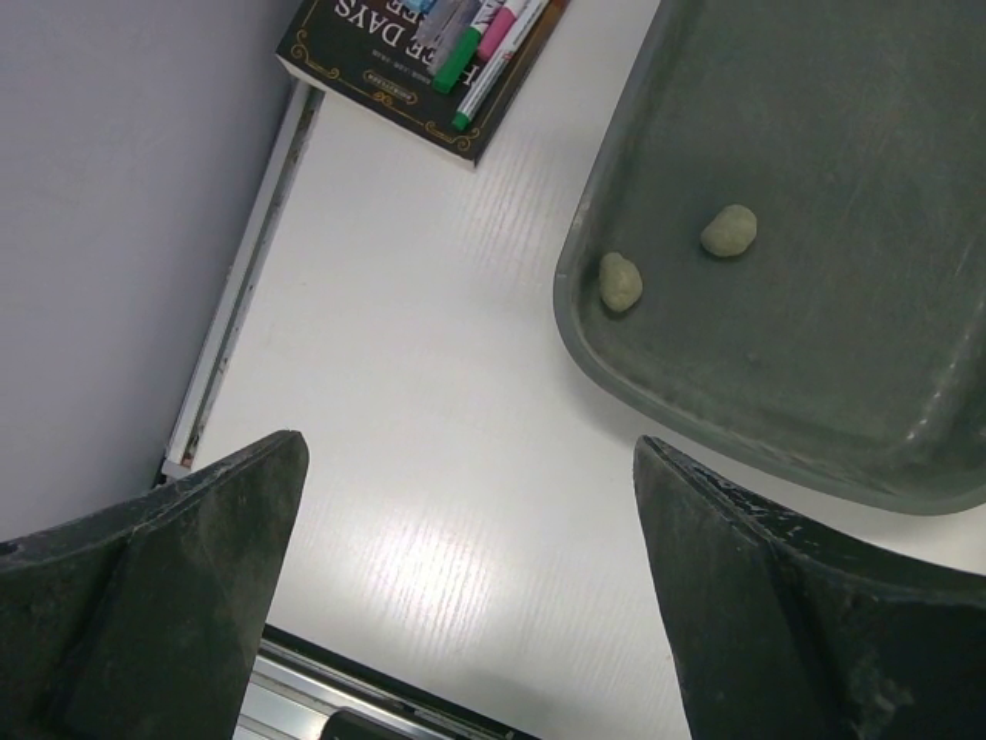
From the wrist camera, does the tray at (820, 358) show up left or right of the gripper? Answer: The answer is right.
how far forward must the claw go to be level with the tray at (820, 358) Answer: 0.161 meters along the approach axis.
